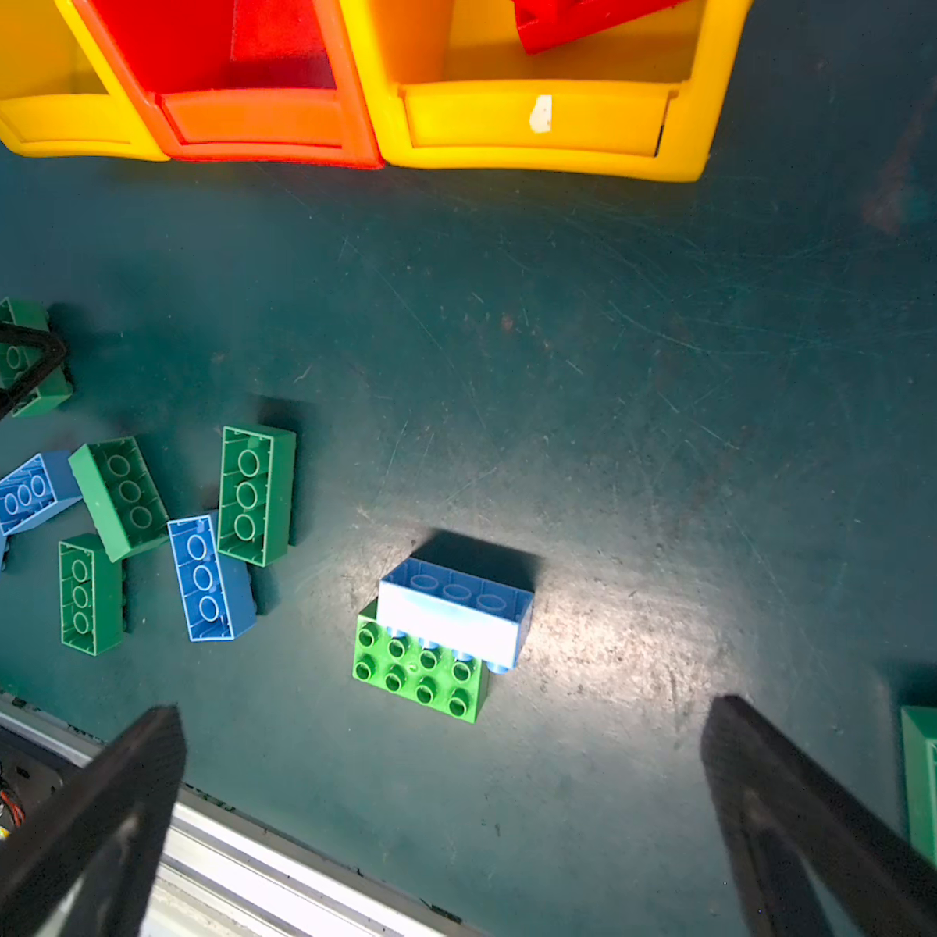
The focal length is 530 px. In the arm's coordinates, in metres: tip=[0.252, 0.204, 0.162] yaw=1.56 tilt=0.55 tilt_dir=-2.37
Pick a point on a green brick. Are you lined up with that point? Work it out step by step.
Green brick: at (111, 473)
Going straight down, the gripper lands at: (550, 533)
Error right in the image: about -0.246 m
Error up in the image: about 0.014 m
Image right, in the arm's axes = (cos(yaw), sin(yaw)) = (cos(1.56), sin(1.56)) = (0.011, 1.000)
Image up, in the arm's axes = (-sin(yaw), cos(yaw)) = (-1.000, 0.011)
Move = error right * image right + error up * image up = -0.246 * (0.011, 1.000) + 0.014 * (-1.000, 0.011) = (-0.017, -0.246) m
Target = tip + move = (0.252, 0.204) + (-0.017, -0.246) = (0.235, -0.042) m
Length of the move = sqrt((-0.017)^2 + (-0.246)^2) = 0.247 m
Lined up (within 0.02 m)? 0.247 >= 0.02, so no
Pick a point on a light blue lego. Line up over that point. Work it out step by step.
Light blue lego: at (210, 574)
Going straight down, the gripper lands at: (550, 533)
Error right in the image: about -0.175 m
Error up in the image: about -0.033 m
Image right, in the arm's axes = (cos(yaw), sin(yaw)) = (cos(1.56), sin(1.56)) = (0.011, 1.000)
Image up, in the arm's axes = (-sin(yaw), cos(yaw)) = (-1.000, 0.011)
Move = error right * image right + error up * image up = -0.175 * (0.011, 1.000) + (-0.033) * (-1.000, 0.011) = (0.031, -0.175) m
Target = tip + move = (0.252, 0.204) + (0.031, -0.175) = (0.283, 0.029) m
Length of the move = sqrt(0.031^2 + (-0.175)^2) = 0.178 m
Lined up before moving (within 0.02 m)? 0.178 >= 0.02, so no
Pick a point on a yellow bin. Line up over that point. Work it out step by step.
Yellow bin: at (611, 105)
Going straight down, the gripper lands at: (550, 533)
Error right in the image: about 0.023 m
Error up in the image: about 0.145 m
Image right, in the arm's axes = (cos(yaw), sin(yaw)) = (cos(1.56), sin(1.56)) = (0.011, 1.000)
Image up, in the arm's axes = (-sin(yaw), cos(yaw)) = (-1.000, 0.011)
Move = error right * image right + error up * image up = 0.023 * (0.011, 1.000) + 0.145 * (-1.000, 0.011) = (-0.145, 0.025) m
Target = tip + move = (0.252, 0.204) + (-0.145, 0.025) = (0.107, 0.229) m
Length of the move = sqrt((-0.145)^2 + 0.025^2) = 0.147 m
Lined up before moving (within 0.02 m)? 0.147 >= 0.02, so no
